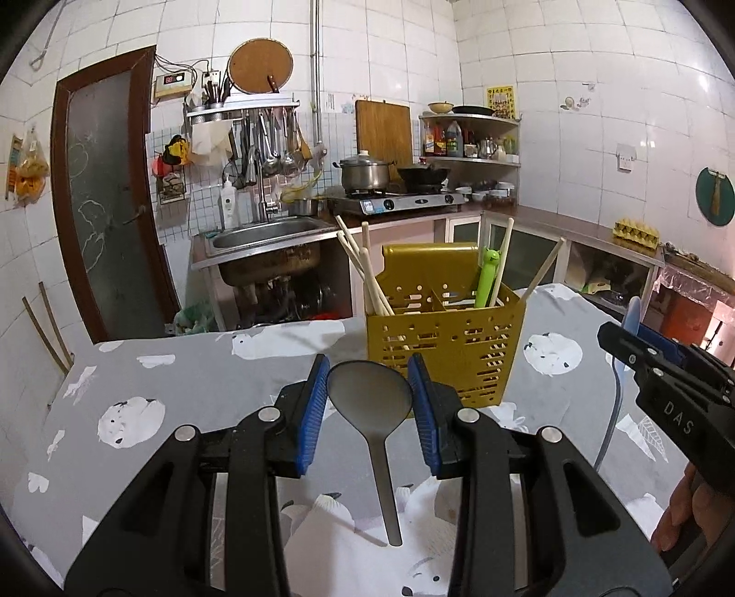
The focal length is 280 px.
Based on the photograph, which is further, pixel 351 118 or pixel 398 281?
pixel 351 118

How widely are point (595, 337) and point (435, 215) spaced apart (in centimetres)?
107.1

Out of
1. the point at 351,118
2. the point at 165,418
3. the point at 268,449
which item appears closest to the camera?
the point at 268,449

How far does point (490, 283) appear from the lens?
28.6 centimetres

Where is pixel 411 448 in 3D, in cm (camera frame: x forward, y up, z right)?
(24.2, -15.1, 4.3)

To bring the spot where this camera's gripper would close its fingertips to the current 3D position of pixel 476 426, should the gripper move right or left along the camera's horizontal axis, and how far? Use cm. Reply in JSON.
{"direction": "right", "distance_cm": 3.0}

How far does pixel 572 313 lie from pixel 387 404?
496mm

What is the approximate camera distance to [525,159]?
1656 mm

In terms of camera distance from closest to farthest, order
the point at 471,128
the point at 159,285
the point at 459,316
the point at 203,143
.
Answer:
1. the point at 459,316
2. the point at 203,143
3. the point at 159,285
4. the point at 471,128

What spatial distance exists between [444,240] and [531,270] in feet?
1.71

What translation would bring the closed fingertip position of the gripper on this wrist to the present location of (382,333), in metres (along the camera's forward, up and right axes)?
(0.104, 0.001, 0.013)

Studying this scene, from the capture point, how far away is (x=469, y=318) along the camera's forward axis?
0.23 m

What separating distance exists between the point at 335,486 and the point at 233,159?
1.43m

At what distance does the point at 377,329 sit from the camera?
9.16 inches

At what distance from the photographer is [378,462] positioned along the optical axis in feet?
0.33

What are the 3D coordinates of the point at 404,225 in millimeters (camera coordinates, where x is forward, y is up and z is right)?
(1313, 316, 172)

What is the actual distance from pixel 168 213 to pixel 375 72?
150.7 cm

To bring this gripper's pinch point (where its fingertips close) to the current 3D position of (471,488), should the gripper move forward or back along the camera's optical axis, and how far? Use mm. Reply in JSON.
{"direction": "back", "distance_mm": 84}

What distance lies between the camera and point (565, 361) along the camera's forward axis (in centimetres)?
32.6

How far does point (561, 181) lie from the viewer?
1.49m

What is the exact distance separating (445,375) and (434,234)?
1290 millimetres

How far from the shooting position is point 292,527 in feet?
0.55

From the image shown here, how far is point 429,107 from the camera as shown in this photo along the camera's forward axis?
5.433ft

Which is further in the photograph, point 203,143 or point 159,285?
point 159,285

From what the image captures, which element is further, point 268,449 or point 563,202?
point 563,202

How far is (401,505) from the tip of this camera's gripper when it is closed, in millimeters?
156

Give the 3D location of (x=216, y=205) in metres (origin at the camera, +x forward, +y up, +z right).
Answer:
(1.263, 0.446, -0.777)
